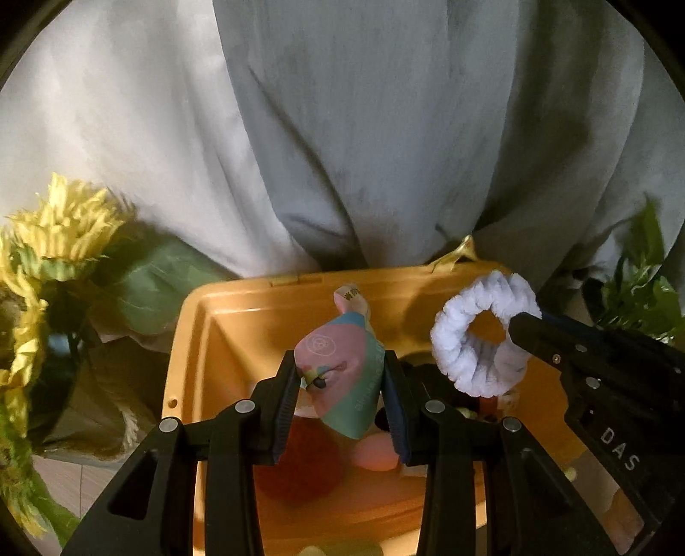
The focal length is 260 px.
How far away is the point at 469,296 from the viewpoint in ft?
0.416

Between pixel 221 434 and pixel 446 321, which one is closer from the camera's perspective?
pixel 221 434

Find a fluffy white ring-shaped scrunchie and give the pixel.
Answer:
(484, 334)

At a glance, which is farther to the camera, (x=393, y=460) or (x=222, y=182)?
(x=393, y=460)

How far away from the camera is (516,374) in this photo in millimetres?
124

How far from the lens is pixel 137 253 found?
15.3 centimetres

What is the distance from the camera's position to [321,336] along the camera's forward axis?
99 mm

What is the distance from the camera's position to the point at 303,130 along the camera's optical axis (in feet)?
0.494

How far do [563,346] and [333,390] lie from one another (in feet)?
0.341

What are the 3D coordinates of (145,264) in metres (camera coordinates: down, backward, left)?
(-0.019, -0.153, 0.141)

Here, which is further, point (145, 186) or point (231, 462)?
point (145, 186)

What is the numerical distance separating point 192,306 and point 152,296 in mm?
32

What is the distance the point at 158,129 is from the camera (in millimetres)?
111

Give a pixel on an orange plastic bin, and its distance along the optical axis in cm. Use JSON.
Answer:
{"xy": [240, 317], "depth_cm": 19.2}

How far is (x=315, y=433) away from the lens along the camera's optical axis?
0.624ft

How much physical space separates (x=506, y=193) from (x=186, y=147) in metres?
0.256

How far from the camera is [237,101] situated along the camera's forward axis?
6.52 inches

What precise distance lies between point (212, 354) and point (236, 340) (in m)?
0.039

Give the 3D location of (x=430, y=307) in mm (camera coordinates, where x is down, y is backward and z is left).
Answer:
(15, -228, -82)
